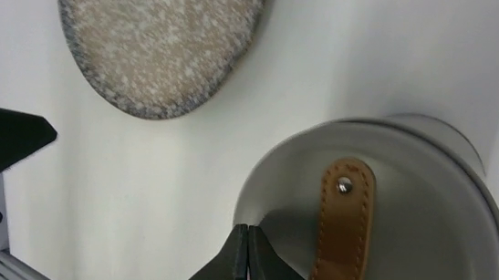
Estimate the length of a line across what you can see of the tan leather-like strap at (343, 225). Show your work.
Physical size ≈ 1.8 cm
Edge pixels: (319, 222), (370, 229)
Size in pixels = √((370 − 319)² + (229 − 222)²) = 51 px
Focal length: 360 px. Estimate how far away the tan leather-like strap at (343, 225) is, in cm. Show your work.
Depth = focal length × physical size / size in pixels = 360 × 1.8 / 51 = 12.7 cm
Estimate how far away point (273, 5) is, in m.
0.30
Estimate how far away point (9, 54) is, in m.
0.52
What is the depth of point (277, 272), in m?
0.09
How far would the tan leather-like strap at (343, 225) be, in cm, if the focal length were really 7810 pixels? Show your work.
Depth = focal length × physical size / size in pixels = 7810 × 1.8 / 51 = 275.6 cm
